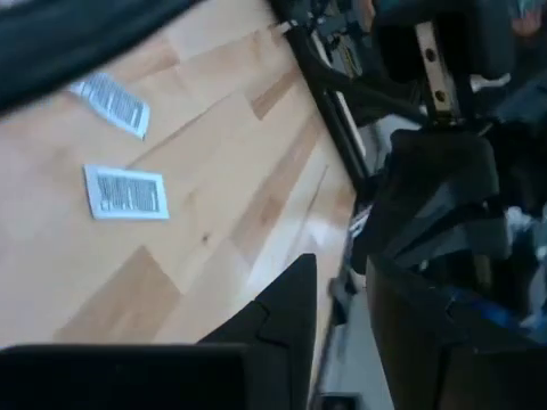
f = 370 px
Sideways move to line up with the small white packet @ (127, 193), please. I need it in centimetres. Roughly 12.7 centimetres left for the small white packet @ (127, 193).
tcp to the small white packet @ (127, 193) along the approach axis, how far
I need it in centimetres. Estimated 12.5 centimetres.
